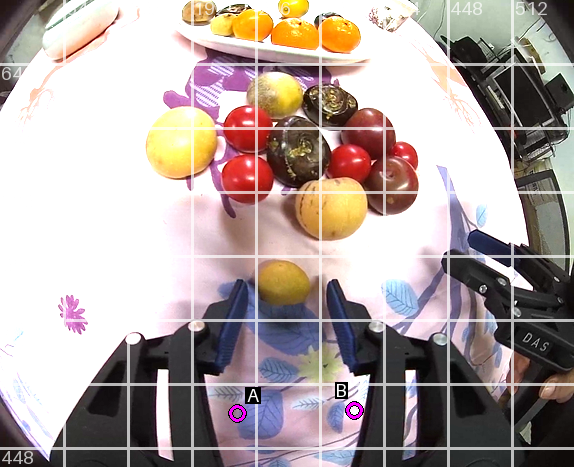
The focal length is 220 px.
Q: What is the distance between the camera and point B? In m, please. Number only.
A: 0.12
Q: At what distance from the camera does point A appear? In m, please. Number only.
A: 0.10
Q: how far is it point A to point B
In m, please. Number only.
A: 0.09
